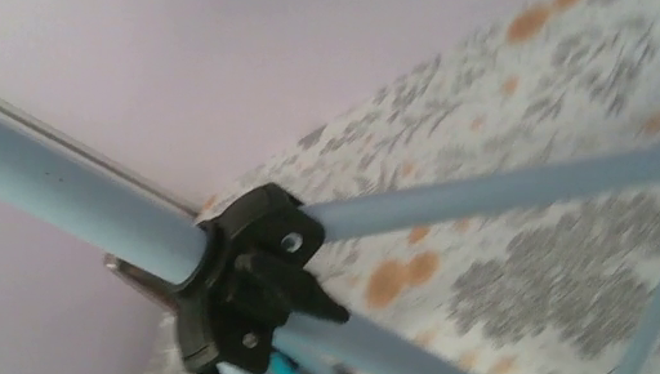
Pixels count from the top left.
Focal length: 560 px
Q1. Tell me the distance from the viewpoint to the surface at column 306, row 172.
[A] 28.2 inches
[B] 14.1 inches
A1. [A] 28.2 inches

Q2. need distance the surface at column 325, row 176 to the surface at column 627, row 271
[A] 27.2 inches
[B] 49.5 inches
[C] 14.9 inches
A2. [C] 14.9 inches

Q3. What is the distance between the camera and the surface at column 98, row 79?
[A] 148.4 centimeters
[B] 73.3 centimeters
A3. [B] 73.3 centimeters

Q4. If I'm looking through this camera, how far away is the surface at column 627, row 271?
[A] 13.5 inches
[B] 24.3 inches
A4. [A] 13.5 inches

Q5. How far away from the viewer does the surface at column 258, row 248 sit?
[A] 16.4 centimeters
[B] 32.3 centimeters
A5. [A] 16.4 centimeters

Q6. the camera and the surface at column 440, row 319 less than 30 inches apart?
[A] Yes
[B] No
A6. [A] Yes

